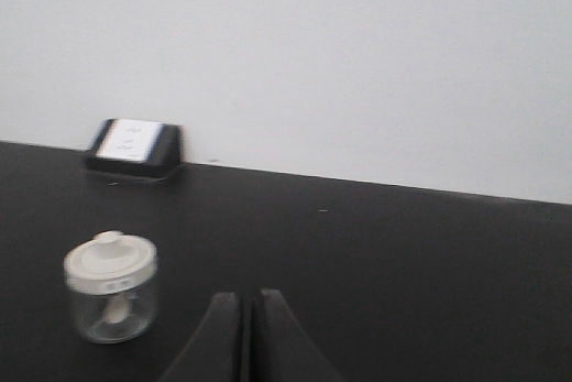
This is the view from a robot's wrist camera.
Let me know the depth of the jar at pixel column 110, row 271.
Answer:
Roughly 48.5 cm from the viewpoint.
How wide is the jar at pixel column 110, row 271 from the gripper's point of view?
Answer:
Approximately 7.8 cm.
